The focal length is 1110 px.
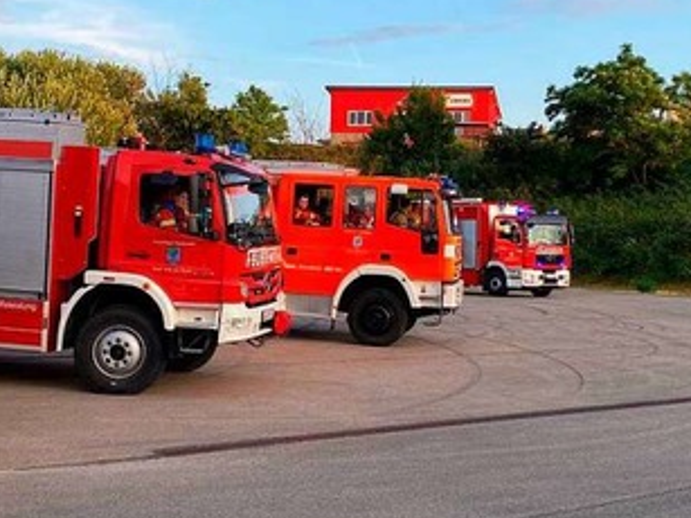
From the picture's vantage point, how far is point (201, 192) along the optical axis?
38.0 ft

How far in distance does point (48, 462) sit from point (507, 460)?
3.49 meters

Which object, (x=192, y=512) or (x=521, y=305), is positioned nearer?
(x=192, y=512)

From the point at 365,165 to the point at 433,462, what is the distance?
44.1m

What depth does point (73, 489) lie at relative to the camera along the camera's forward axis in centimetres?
754

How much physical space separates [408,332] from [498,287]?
1312 centimetres

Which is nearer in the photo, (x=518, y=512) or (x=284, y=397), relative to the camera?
(x=518, y=512)

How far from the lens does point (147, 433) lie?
9.63 meters

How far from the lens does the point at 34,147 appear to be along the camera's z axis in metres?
11.6

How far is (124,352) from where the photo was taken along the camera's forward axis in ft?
38.1

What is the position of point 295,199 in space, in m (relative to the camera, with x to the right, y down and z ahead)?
(-0.76, -0.93, 17.27)

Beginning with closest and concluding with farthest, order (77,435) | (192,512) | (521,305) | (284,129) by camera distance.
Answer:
(192,512)
(77,435)
(521,305)
(284,129)

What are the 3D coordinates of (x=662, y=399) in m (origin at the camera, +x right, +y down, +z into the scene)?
(3.52, 1.56, 12.32)

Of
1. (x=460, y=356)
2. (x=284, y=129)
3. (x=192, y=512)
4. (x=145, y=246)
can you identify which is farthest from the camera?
(x=284, y=129)

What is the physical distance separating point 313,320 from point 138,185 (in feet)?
20.5

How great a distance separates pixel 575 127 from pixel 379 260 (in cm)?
3065

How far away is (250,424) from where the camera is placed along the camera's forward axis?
10167mm

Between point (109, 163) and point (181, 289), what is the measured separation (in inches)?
62.2

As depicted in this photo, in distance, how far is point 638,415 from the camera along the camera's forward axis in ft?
36.6

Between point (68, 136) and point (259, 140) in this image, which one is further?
point (259, 140)

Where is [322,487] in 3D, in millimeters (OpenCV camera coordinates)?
(-152, 1566, 7714)

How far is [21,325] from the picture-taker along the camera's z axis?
37.8 ft

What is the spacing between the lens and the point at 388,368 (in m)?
14.7
